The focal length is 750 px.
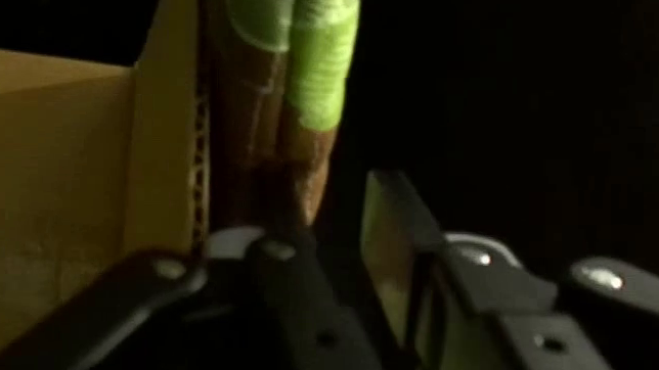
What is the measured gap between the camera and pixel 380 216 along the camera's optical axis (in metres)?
0.171

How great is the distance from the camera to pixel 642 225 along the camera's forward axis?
1.260 feet

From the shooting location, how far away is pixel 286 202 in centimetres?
15.0

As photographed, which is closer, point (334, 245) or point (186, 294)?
point (186, 294)

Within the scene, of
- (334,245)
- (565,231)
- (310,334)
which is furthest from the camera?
(334,245)

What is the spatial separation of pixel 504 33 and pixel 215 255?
41.6 centimetres

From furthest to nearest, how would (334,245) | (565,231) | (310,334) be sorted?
1. (334,245)
2. (565,231)
3. (310,334)

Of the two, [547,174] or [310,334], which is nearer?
[310,334]

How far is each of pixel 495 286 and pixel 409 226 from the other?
0.029 metres

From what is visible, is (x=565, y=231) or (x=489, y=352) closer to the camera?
(x=489, y=352)

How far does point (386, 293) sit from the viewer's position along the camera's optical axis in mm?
166

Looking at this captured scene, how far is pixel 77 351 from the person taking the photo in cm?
9.5

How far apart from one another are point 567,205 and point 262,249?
0.338 m

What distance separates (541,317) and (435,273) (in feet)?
0.093

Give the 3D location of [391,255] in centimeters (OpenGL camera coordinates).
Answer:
(1.2, -1.4, -16.3)

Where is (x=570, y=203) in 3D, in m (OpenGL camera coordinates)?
(0.127, -0.009, -0.435)

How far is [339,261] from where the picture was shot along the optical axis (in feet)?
2.200

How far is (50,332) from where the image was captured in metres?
0.099

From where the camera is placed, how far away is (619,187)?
39.9 centimetres

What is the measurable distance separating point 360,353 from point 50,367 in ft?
0.127

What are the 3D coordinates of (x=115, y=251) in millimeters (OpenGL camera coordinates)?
(-60, -19, -206)

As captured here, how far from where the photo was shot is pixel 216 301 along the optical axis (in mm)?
120

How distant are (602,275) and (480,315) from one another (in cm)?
2.7
